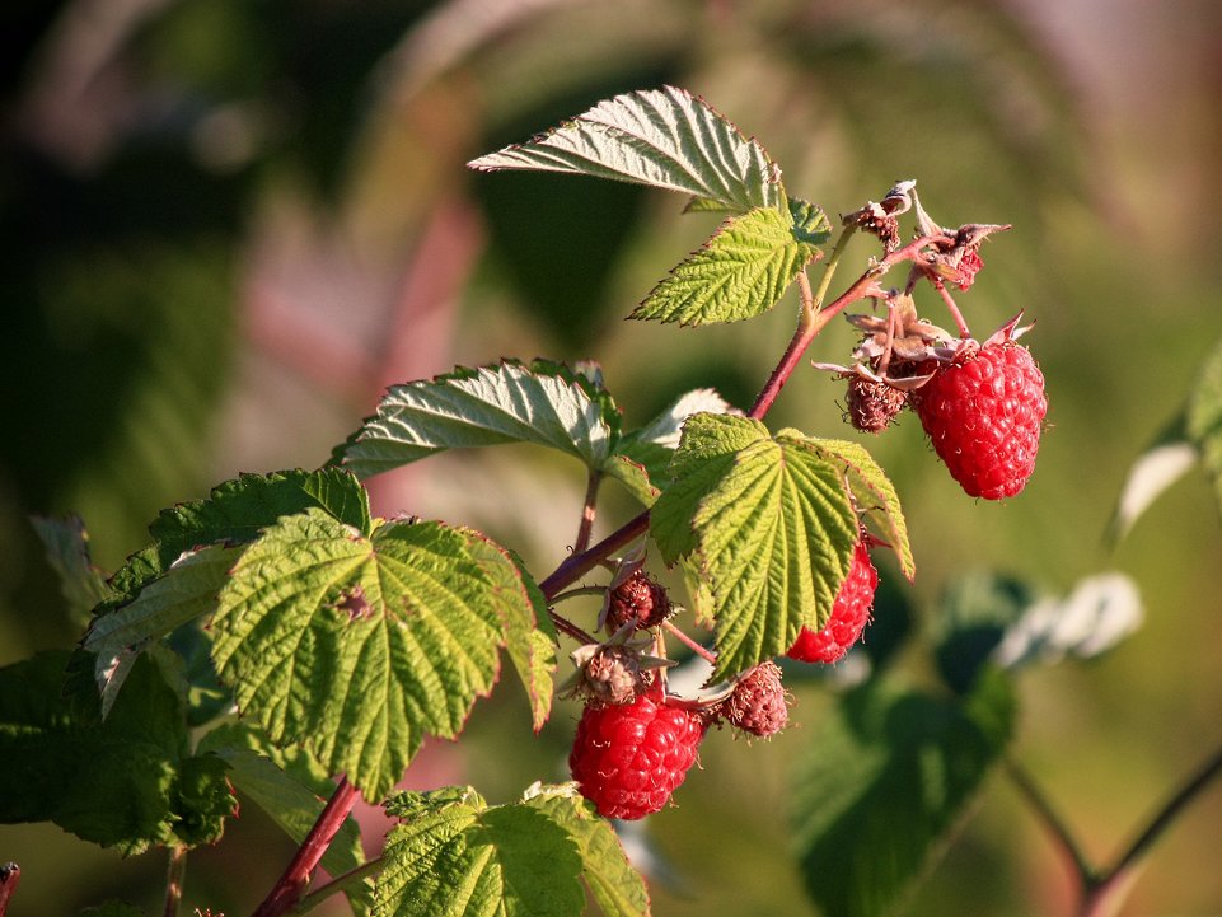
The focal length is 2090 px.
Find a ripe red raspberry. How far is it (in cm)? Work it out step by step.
Pixel: (986, 417)
Edge pixels: (984, 497), (998, 332)
Apparent span = sqrt((998 - 984)^2 + (497 - 332)^2) = 166 px
True span ≈ 2.1 cm
Distance from the camera = focal length * true span / apparent span = 2090 * 2.1 / 166 = 26.4 cm
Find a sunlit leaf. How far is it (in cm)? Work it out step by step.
Pixel: (655, 150)
Edge pixels: (472, 162), (777, 168)
Apparent span = sqrt((777 - 472)^2 + (168 - 162)^2) = 305 px
True span ≈ 3.6 cm
Distance from the camera = focal length * true span / apparent span = 2090 * 3.6 / 305 = 24.7 cm
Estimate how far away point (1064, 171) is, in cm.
47.8
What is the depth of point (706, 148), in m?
0.249
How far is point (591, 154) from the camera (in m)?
0.243
